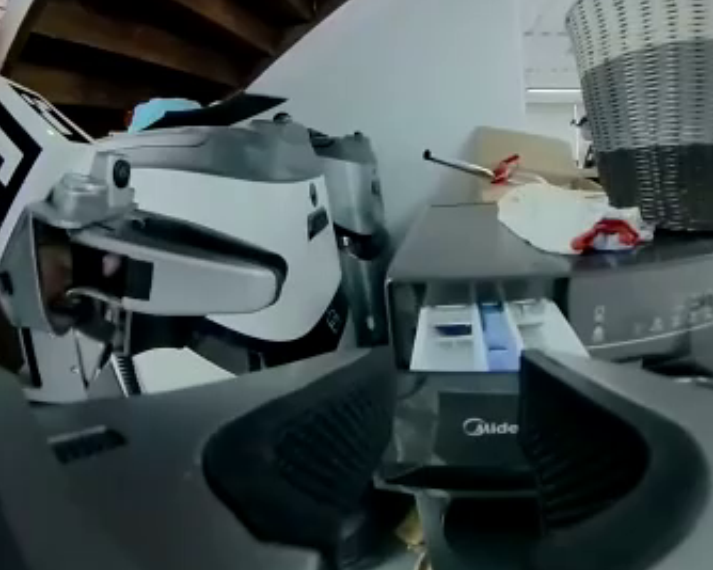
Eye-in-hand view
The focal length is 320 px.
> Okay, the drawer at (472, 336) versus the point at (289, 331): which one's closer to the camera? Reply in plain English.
The drawer at (472, 336) is nearer the lens.
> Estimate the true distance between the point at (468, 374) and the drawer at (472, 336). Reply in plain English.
The distance is about 12.9 centimeters.
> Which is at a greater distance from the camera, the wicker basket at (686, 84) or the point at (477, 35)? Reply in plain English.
Probably the point at (477, 35).
